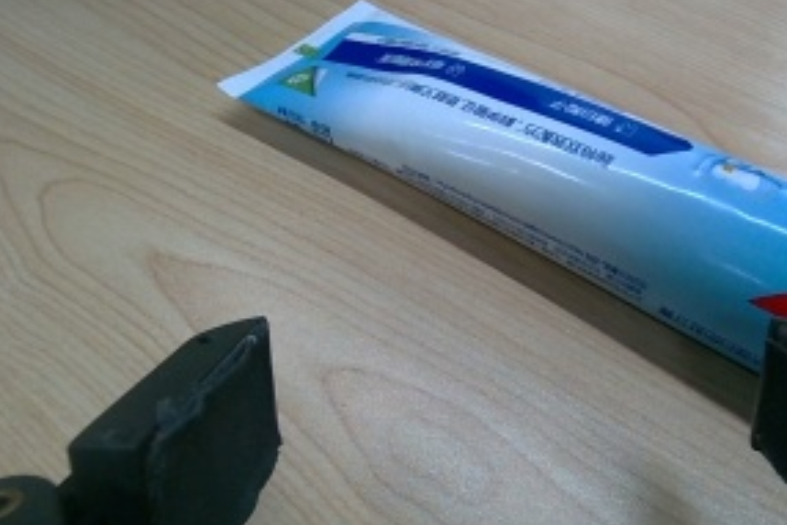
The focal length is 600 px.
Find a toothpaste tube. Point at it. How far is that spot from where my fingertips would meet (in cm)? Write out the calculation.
Where the fingertips would meet: at (508, 347), depth ≈ 11.2 cm
Toothpaste tube: at (711, 240), depth ≈ 11.7 cm
Forward = object depth − fingertip depth = 11.7 − 11.2 = 0.5 cm
Right of the fingertips ≈ 4.0 cm
Down from the fingertips ≈ -2.1 cm
Distance = √(forward² + right² + down²) = √(0.5² + 4.0² + (-2.1)²) = 4.5 cm
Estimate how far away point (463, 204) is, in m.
0.15
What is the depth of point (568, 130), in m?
0.13
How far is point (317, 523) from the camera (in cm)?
11.7
